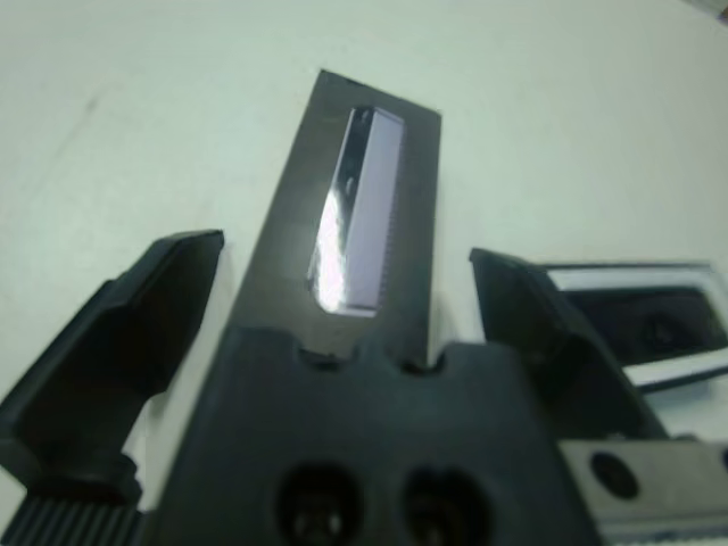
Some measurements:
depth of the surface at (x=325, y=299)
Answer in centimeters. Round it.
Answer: 9 cm
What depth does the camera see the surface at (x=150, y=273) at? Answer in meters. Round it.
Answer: 0.08 m
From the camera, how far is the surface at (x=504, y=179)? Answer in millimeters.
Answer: 173 mm
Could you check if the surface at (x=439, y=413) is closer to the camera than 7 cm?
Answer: yep
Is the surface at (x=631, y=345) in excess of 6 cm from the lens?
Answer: yep
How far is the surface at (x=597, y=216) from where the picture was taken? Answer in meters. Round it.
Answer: 0.18 m
